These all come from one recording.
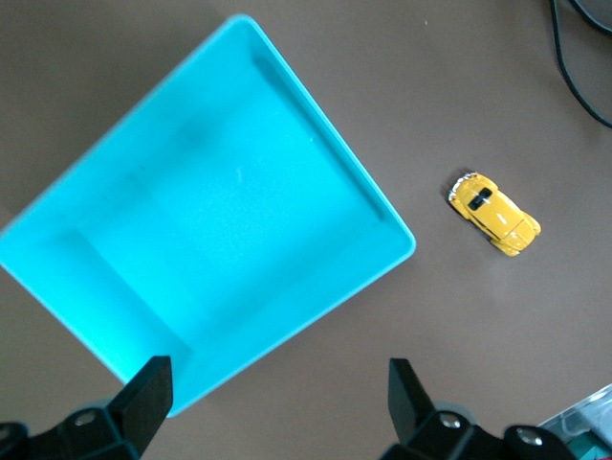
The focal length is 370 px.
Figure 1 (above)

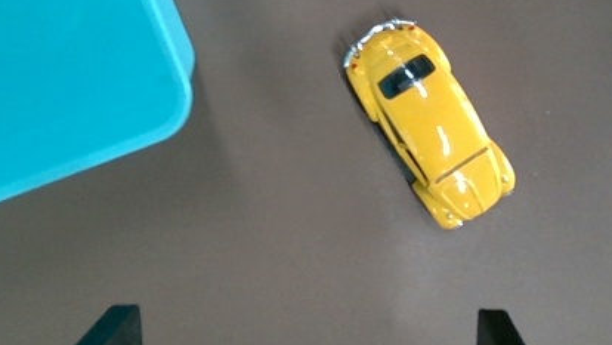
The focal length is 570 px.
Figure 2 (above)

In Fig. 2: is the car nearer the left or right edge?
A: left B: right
B

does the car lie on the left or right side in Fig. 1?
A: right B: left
A

